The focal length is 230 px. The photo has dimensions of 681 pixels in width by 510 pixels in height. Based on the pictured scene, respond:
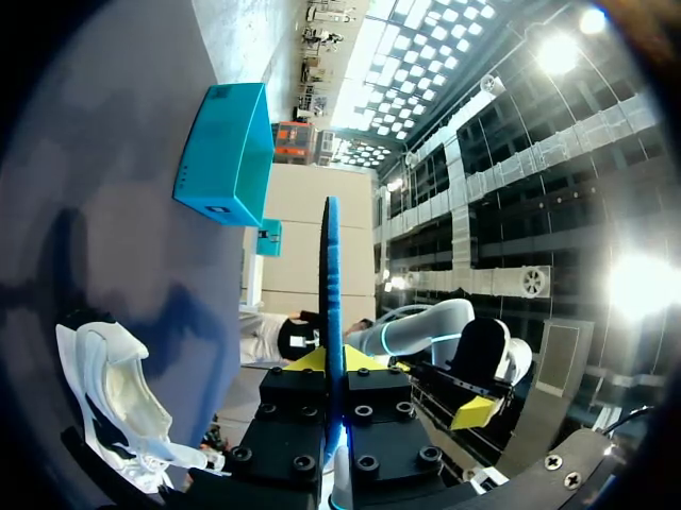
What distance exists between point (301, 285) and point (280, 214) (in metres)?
0.852

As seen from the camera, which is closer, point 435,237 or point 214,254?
point 214,254

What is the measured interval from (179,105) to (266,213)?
2.255 metres

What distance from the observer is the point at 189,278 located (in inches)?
18.45

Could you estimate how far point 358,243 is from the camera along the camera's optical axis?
2.565m

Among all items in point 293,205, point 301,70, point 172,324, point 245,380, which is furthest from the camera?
point 301,70

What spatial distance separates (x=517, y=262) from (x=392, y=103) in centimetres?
574.3

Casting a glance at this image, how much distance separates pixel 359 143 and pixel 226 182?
305.54 inches

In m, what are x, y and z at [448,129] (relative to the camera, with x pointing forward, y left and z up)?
(4.829, -3.002, 3.582)

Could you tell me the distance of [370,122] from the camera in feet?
21.114

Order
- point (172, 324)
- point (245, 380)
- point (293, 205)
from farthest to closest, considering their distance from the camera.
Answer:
point (293, 205), point (245, 380), point (172, 324)

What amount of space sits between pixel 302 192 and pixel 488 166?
4220 millimetres

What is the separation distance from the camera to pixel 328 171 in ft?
8.950

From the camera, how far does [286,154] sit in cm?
393.4

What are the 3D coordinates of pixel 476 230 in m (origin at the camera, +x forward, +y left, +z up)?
(4.396, -3.132, 0.691)

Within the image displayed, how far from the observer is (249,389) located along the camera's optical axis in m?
2.012

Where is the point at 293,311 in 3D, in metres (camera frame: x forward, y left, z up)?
(2.245, 0.464, -0.530)

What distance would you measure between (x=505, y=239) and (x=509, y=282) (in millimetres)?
934

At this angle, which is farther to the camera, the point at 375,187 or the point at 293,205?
the point at 375,187

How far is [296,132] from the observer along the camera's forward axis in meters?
3.869

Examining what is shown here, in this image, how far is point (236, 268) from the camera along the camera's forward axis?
924mm

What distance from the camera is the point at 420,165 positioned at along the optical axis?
6.310 m

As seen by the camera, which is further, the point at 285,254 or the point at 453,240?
the point at 453,240
